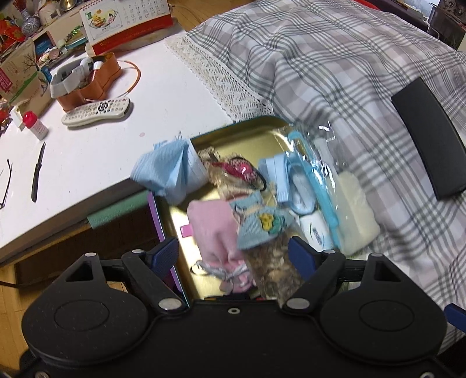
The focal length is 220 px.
Moving the tissue pack away from the photo's centre by pushing: which side is the pusher on, right or left? Left
Turning the image 90 degrees clockwise, in which half would the orange tin @ (90, 84) land, top or bottom? Top
Which border of the image, right or left, is nearer to the tissue pack? Right
If the camera image is displayed rotated a half-turn, which side, left or right, would the remote be on relative to the pink pouch? Right
If this photo were mirrored by mistake, on which side of the pink pouch would the remote appear, left or right? Right
Suppose the remote and the blue face mask were shifted, keeping their distances from the camera, so it looked straight through both. Which would be at the back, the blue face mask or the remote? The remote
